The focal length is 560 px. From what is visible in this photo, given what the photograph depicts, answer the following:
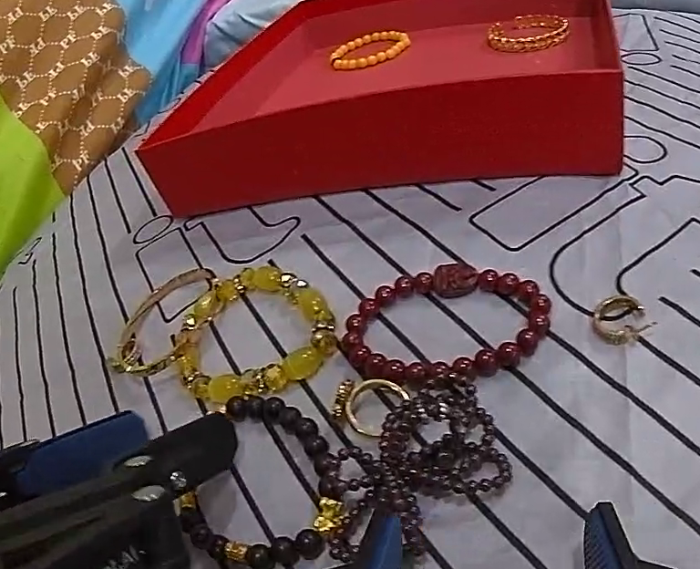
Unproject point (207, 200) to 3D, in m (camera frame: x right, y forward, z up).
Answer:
(-0.078, 0.299, 0.047)

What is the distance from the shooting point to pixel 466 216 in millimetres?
231

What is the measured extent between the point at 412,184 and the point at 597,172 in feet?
0.275

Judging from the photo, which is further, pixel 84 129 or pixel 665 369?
pixel 84 129

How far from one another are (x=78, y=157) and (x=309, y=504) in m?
0.415

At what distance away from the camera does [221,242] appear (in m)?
0.282

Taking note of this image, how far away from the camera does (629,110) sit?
0.859 feet

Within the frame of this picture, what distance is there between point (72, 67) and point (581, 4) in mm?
427

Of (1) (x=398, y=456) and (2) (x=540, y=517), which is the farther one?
(1) (x=398, y=456)

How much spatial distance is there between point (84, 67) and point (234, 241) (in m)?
0.311

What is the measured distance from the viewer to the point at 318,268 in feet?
0.786

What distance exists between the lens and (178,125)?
0.318 m

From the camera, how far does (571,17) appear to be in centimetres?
38.1

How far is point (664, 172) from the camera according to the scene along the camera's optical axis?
0.217 meters

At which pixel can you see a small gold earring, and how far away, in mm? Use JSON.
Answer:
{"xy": [615, 311], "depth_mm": 173}

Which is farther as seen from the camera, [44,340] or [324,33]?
[324,33]

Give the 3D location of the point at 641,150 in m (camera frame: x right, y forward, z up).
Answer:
(0.130, 0.233, 0.067)

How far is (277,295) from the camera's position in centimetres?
23.8

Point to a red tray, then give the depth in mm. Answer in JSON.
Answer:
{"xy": [396, 133], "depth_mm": 240}
